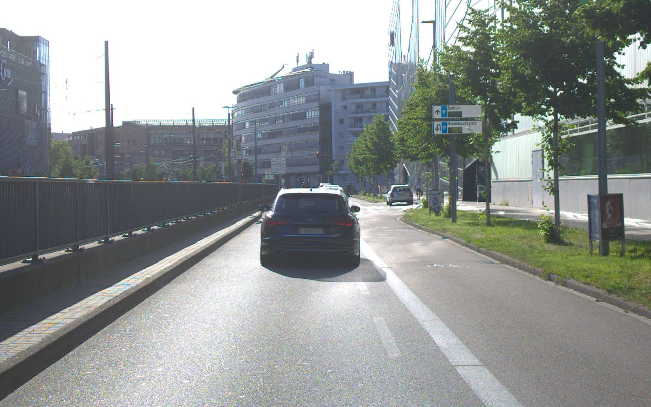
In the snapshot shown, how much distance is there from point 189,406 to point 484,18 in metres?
30.0

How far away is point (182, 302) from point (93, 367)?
5.36 m

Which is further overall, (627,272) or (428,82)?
(428,82)

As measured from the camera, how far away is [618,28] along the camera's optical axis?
16.6 metres

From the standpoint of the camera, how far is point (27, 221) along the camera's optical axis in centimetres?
1317

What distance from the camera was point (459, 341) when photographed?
11335 mm

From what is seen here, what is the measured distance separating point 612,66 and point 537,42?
394 cm

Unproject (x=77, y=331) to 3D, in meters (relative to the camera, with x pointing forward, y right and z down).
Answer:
(10.87, -2.30, 1.23)

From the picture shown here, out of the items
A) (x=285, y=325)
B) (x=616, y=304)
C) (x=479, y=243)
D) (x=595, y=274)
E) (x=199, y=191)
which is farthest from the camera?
(x=199, y=191)

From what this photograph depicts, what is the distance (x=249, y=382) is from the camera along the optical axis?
897cm

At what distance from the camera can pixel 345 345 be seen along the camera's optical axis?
11063 mm

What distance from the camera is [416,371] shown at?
950 cm

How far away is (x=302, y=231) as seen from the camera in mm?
20146

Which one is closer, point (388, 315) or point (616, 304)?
point (388, 315)

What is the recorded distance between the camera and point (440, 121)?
4612cm

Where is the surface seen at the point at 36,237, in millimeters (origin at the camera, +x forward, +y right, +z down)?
(13538, -3341, 442)

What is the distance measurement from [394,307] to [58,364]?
5720 millimetres

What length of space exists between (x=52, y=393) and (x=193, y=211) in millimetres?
21646

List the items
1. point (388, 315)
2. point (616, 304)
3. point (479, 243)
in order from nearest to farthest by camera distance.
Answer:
point (388, 315)
point (616, 304)
point (479, 243)

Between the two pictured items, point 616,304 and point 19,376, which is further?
point 616,304

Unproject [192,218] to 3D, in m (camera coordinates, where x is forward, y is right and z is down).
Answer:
(29.63, -3.33, 0.47)

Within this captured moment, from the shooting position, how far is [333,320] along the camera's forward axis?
13085mm

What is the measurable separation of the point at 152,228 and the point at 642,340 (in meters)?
13.2
